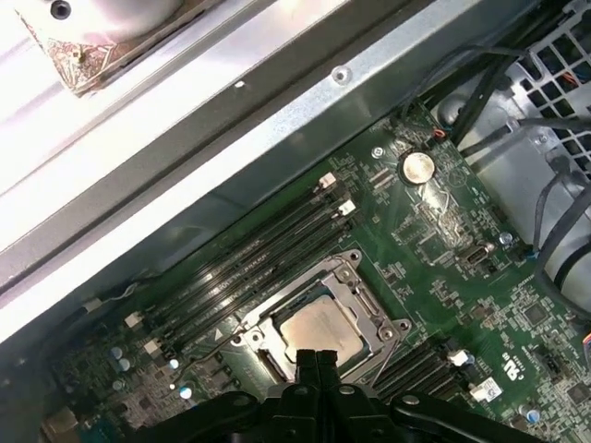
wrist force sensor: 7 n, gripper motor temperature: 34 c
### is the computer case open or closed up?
open, insides showing

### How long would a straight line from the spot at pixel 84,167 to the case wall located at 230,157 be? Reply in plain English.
That's roughly 225 mm.

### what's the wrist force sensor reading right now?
7 n

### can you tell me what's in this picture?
a black gripper is over the inside of an open computer, with a green circuit board, a processor in its socket, memory slots, cables and metal case parts in view.

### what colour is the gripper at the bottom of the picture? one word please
black

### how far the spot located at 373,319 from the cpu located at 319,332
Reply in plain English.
The distance is about 36 mm.

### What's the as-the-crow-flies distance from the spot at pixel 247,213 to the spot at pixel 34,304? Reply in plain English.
Around 155 mm.

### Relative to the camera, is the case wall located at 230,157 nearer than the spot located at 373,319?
Yes

